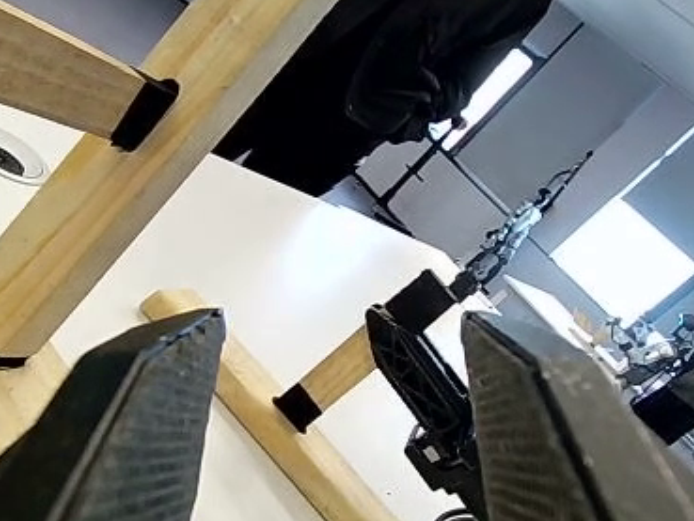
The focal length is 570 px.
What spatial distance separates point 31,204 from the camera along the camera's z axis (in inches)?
8.55

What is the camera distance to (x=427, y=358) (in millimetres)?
323

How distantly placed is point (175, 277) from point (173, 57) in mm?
235

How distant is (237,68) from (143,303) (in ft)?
0.66

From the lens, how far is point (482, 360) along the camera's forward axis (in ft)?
0.29

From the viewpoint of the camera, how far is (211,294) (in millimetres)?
440

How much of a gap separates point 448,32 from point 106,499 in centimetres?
117.1

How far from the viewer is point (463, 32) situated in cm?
113.0

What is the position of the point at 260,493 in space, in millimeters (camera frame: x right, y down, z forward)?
(-48, 130, 310)

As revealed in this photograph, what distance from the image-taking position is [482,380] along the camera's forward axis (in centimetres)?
8.8

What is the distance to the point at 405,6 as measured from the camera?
43.08 inches

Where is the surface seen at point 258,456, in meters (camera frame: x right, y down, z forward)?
(-0.053, 0.117, 0.333)

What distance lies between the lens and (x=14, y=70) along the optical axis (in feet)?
0.52

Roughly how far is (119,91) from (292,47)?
0.212 ft

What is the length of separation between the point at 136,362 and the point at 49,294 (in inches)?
6.43

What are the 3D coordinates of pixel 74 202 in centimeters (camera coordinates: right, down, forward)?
(-10.0, -2.1, 21.2)

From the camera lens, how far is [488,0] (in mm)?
1099
